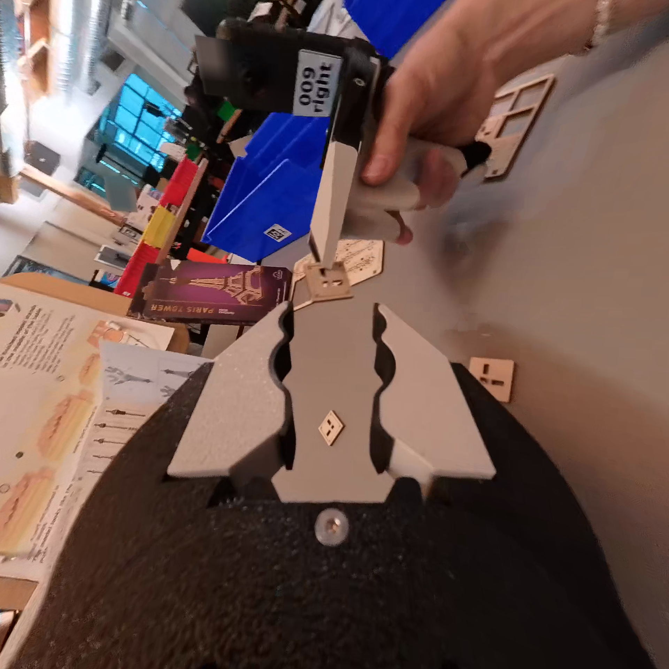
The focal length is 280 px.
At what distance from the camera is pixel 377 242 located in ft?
1.003

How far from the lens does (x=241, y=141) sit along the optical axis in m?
2.882

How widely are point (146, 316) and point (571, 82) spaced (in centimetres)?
48.6

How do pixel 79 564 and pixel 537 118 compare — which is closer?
pixel 79 564

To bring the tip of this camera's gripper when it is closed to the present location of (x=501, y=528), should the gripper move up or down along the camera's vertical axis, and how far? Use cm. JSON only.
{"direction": "down", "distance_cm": 5.1}

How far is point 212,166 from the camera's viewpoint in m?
3.734

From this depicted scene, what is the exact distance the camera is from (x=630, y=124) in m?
0.174

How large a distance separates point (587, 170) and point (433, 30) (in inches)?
5.07

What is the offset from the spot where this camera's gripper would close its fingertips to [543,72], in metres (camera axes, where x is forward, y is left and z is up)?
(0.083, -0.175, 0.206)

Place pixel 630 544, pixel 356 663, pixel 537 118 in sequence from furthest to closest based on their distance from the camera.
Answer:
pixel 537 118 → pixel 630 544 → pixel 356 663

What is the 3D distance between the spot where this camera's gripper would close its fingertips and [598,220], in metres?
0.166

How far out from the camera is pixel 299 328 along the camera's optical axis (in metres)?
0.359

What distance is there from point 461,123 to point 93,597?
264 mm

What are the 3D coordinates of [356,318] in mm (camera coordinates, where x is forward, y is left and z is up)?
(287, -22, 16)

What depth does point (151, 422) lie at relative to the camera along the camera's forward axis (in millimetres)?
73

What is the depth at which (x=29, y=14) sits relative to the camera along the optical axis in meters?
3.965

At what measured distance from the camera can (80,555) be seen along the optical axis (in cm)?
4.9

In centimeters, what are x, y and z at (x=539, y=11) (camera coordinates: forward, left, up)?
(16.1, -11.8, 18.5)

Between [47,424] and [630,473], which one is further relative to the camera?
[47,424]

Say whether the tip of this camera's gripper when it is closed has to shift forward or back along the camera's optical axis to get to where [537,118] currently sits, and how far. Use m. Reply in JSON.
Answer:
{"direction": "forward", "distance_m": 0.070}

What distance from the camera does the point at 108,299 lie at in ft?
1.244

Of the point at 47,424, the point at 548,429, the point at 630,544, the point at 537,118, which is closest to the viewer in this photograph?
the point at 630,544

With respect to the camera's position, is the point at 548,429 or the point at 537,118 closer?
the point at 548,429

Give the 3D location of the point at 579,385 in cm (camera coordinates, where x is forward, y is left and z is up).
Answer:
(14.5, -12.7, -2.6)

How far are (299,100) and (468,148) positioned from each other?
13.1 cm

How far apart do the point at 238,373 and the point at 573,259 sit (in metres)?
0.199

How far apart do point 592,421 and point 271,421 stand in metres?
0.157
